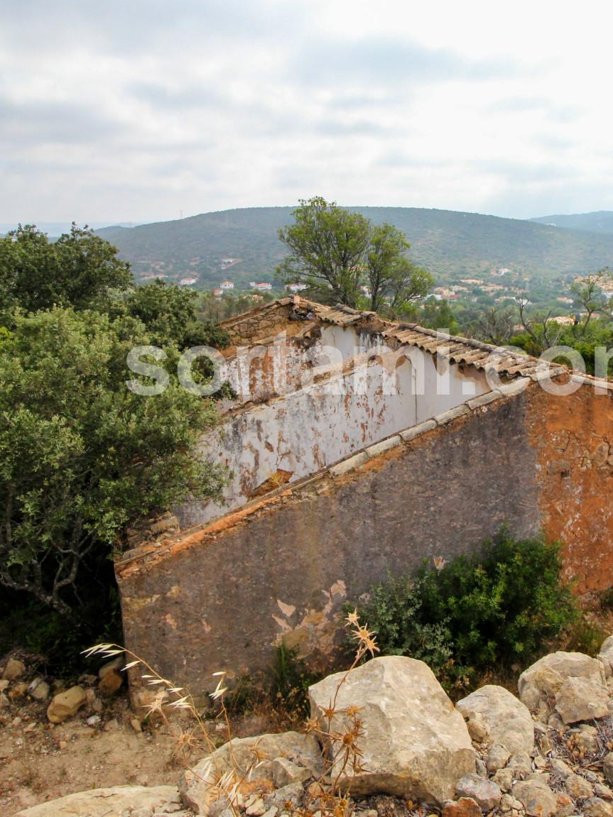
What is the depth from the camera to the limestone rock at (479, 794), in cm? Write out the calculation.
Edge pixels: (459, 779), (499, 803)
Real size parallel to the image plane ≈ 27.2 cm
Apparent size = √((499 − 459)² + (803 − 779)²) = 47 px
Focal length ≈ 630 px
Distance = focal length × real size / apparent size = 630 × 27.2 / 47 = 364.6 cm
